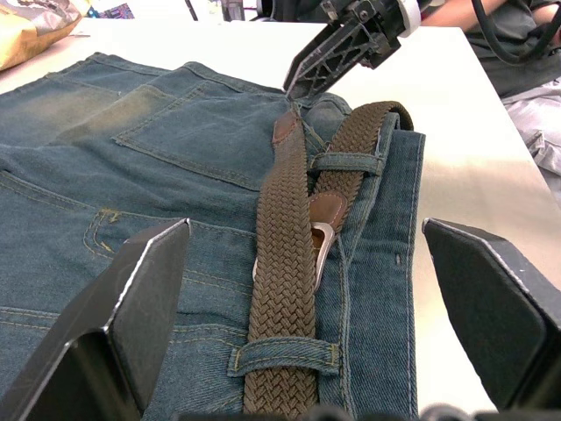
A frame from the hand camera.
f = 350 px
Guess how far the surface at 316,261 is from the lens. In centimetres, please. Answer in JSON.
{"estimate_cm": 18.1}
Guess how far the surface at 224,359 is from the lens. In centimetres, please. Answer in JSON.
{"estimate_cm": 15.5}
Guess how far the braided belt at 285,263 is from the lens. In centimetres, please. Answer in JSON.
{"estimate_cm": 18.1}
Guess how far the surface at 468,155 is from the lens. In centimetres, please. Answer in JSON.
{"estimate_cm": 27.9}
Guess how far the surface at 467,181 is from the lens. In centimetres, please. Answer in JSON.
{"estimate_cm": 25.4}
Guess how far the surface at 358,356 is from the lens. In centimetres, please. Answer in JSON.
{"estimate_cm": 15.7}
